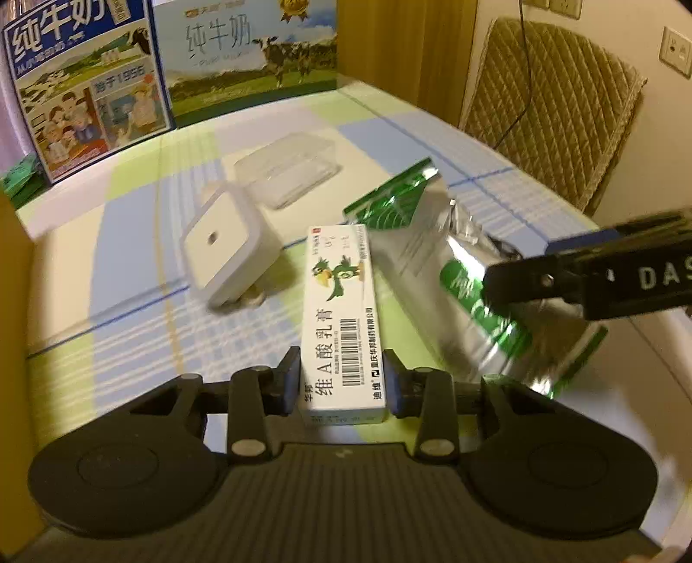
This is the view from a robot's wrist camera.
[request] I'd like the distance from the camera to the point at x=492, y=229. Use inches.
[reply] 9.9 in
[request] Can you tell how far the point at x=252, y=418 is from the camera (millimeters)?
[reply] 71 mm
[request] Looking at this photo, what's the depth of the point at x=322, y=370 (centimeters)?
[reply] 13.6 cm
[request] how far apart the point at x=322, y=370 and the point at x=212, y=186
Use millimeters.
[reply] 207 mm
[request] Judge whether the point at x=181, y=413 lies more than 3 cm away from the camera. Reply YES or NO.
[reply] YES
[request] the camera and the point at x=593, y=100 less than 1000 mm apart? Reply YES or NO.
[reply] YES
